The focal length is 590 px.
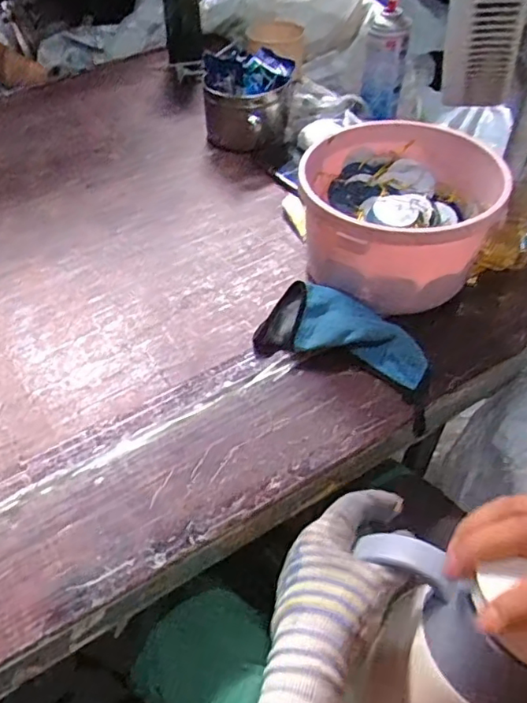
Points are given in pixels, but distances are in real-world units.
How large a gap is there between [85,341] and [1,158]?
0.499m

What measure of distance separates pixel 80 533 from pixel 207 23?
114.0 centimetres

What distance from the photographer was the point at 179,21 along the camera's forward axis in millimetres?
1217

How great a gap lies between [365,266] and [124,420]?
0.969 feet

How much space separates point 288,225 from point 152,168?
27.5 cm

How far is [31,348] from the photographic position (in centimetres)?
67.7

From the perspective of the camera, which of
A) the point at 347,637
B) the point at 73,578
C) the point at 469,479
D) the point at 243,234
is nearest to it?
the point at 347,637

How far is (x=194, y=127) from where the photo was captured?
100.6 centimetres

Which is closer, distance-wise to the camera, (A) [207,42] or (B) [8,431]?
(B) [8,431]

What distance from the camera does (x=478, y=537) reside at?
1.142ft

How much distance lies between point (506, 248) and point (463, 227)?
16.5 cm

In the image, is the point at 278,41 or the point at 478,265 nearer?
the point at 478,265

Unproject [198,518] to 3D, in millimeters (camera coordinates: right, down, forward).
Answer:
(-58, 149, 536)

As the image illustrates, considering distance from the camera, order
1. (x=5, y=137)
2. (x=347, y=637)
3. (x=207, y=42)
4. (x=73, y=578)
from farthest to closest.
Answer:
(x=207, y=42) > (x=5, y=137) > (x=73, y=578) > (x=347, y=637)

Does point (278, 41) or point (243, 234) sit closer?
point (243, 234)

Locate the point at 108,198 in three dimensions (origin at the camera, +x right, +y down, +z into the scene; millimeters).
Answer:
(-234, -230, 890)

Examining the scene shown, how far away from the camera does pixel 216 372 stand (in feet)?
2.107

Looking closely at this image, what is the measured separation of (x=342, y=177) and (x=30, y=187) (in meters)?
0.503

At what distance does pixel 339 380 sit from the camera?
0.628 meters

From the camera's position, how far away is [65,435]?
23.52 inches

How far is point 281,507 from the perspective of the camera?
555 millimetres

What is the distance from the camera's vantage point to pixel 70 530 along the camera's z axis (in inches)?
20.90

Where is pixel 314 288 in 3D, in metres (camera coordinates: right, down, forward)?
(0.058, -0.071, 0.672)
